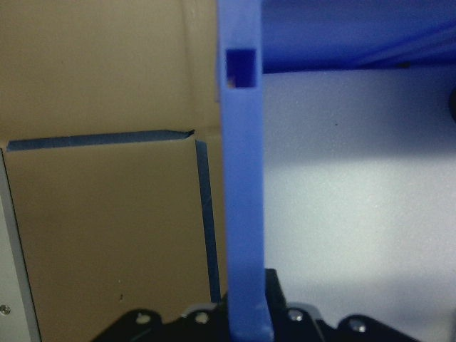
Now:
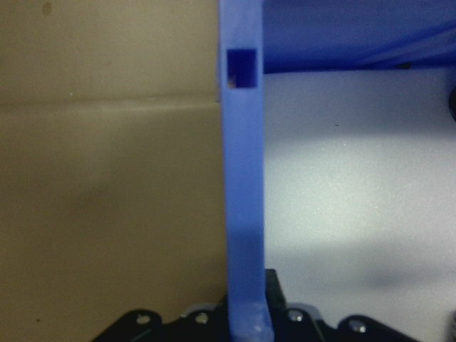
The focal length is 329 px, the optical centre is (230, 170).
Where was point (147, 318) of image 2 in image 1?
on the gripper
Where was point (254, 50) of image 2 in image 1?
moved
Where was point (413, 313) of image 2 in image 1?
out of view
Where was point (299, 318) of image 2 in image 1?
on the gripper
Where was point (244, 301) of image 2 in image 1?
moved
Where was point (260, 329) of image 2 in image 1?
moved
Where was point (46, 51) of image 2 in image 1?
out of view
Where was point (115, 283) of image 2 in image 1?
[54, 49]
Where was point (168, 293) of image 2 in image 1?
[107, 61]
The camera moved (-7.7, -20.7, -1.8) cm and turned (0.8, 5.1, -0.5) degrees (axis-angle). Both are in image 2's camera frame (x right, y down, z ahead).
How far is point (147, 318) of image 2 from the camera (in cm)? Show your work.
Match in image 1: it moves with the camera, so can't triangulate
Depth by eye ≈ 11.0 cm
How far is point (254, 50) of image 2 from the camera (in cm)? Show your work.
Match in image 1: it moved, so can't triangulate
Depth by eye ≈ 8.4 cm
